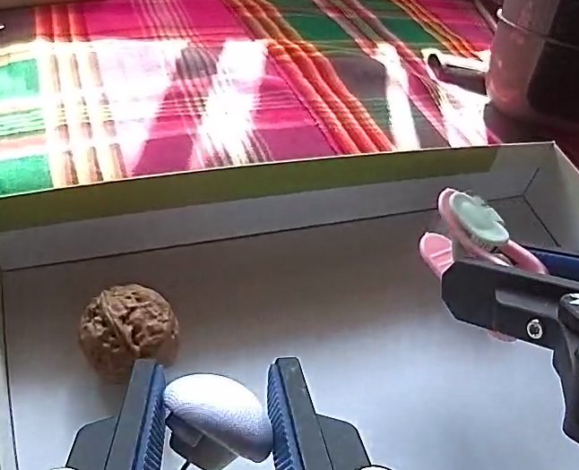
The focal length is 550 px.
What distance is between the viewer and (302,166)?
0.618ft

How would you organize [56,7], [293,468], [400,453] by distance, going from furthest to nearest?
[56,7]
[400,453]
[293,468]

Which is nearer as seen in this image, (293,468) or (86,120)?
(293,468)

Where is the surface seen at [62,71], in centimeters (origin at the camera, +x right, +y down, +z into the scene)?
(-11.4, -8.4, 25.5)

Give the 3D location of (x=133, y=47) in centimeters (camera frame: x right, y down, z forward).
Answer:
(-8.3, -10.3, 28.1)

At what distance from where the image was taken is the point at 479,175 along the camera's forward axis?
0.233 m

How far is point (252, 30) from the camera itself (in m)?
0.323

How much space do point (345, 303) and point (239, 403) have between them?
9.2 cm

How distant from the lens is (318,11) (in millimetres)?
363

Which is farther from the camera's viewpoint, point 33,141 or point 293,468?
point 33,141

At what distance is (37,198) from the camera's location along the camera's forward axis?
0.509 ft

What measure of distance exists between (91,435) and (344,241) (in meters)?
0.141

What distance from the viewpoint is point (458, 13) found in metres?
0.423

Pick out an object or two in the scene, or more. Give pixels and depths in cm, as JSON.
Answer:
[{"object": "white plug", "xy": [220, 415], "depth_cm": 10.4}, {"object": "walnut", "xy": [128, 332], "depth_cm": 14.3}]

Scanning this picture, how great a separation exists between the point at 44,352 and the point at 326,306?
96 mm

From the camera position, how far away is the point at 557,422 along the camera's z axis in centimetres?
18.0

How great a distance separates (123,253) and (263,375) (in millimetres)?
64

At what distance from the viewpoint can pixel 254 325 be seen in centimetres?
18.0
